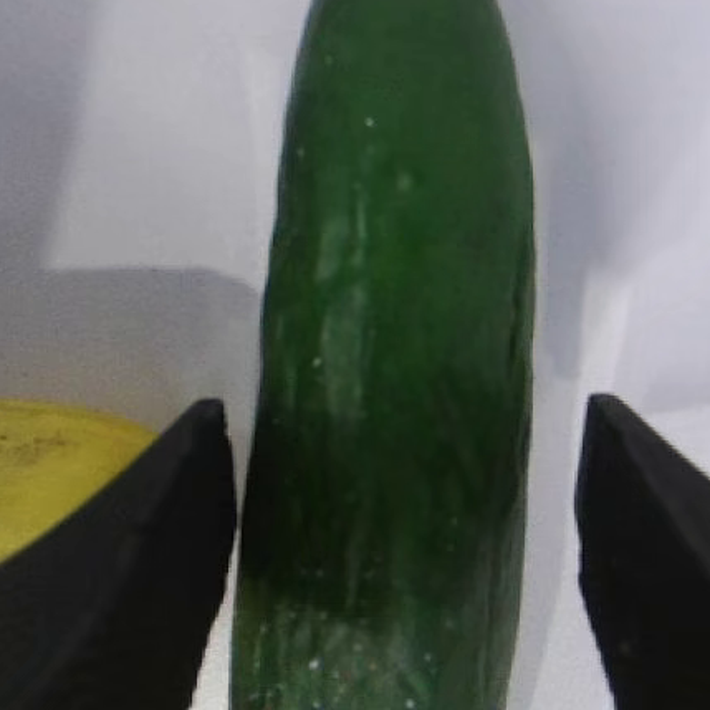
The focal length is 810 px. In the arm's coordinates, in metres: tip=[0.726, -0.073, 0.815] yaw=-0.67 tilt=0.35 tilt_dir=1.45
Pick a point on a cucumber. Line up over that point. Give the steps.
Cucumber: at (391, 330)
Going straight down, the gripper lands at: (399, 453)
Error right in the image: about 0.002 m
Error up in the image: about 0.022 m
Image right, in the arm's axes = (cos(yaw), sin(yaw)) = (cos(-0.67), sin(-0.67)) = (0.784, -0.621)
Image up, in the arm's axes = (-sin(yaw), cos(yaw)) = (0.621, 0.784)
Move = error right * image right + error up * image up = 0.002 * (0.784, -0.621) + 0.022 * (0.621, 0.784) = (0.015, 0.016) m
Target = tip + move = (0.726, -0.073) + (0.015, 0.016) = (0.741, -0.057) m
Distance to move = sqrt(0.015^2 + 0.016^2) = 0.022 m
Lined up already (within 0.02 m)? 0.022 >= 0.02, so no
